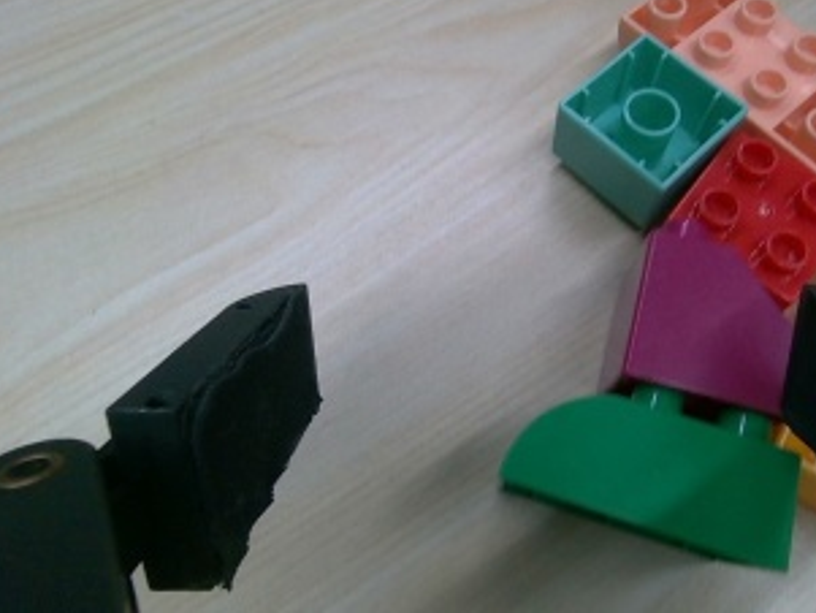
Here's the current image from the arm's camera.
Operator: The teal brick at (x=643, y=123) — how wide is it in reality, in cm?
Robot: 3.3 cm.
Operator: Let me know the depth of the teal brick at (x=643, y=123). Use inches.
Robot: 5.6 in.
